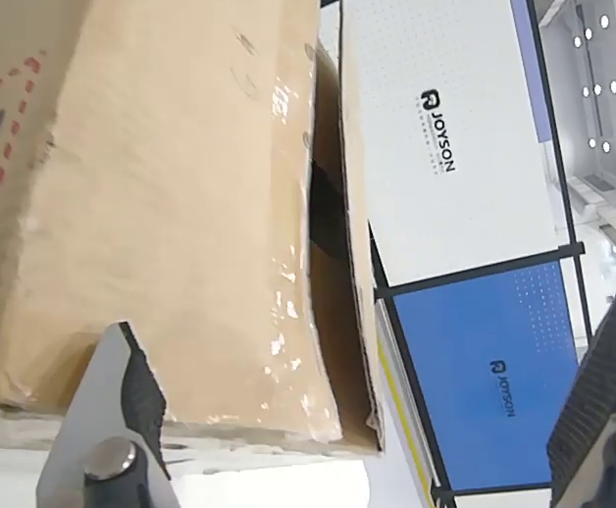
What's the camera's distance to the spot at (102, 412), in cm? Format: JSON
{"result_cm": 9.8}
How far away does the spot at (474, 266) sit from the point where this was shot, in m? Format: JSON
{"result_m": 2.617}
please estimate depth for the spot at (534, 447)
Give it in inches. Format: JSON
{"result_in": 109.5}
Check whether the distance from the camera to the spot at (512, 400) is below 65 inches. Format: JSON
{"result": false}
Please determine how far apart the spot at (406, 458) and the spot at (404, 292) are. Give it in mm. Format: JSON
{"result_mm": 942}
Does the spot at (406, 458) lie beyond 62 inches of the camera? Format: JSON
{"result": true}
